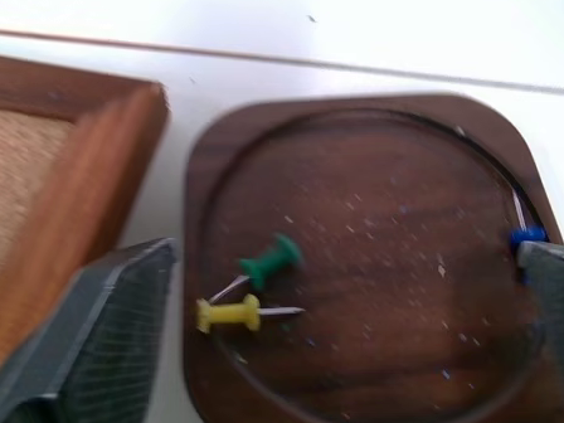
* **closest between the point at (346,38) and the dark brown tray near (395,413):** the dark brown tray near (395,413)
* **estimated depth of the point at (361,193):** 0.134m
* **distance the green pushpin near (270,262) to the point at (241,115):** 0.044m
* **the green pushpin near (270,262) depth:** 0.119m
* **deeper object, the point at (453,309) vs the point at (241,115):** the point at (241,115)
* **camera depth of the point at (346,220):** 0.129m
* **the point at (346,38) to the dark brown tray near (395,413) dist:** 0.116m
